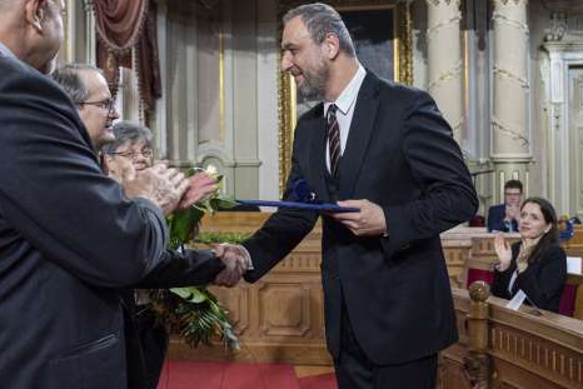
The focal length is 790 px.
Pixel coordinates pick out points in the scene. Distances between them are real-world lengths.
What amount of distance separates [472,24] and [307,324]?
5.23m

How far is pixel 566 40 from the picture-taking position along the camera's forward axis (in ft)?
31.9

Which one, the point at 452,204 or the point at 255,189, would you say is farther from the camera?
the point at 255,189

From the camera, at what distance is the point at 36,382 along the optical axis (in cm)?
133

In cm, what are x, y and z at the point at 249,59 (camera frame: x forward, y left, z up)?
(1024, 54, 175)

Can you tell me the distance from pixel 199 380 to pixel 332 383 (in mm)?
882

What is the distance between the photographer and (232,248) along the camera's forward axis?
86.9 inches

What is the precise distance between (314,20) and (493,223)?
19.8 ft

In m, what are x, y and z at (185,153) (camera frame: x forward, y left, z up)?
(10.03, 1.32, 0.52)

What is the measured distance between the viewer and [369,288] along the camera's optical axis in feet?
6.51

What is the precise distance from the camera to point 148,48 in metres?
8.85

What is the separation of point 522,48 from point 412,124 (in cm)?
670

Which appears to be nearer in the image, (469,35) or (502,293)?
(502,293)

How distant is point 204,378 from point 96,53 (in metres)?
3.44

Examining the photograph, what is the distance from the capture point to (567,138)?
9.86 meters

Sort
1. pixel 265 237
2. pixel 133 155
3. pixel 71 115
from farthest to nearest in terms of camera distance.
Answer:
pixel 133 155 > pixel 265 237 > pixel 71 115

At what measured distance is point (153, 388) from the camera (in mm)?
2916

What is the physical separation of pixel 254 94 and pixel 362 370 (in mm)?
8454

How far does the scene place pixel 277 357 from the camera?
5.79 meters

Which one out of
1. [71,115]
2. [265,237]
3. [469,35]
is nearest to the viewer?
[71,115]

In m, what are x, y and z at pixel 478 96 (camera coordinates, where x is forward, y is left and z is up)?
(9.53, -2.29, 1.19)

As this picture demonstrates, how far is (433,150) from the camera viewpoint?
6.50 feet
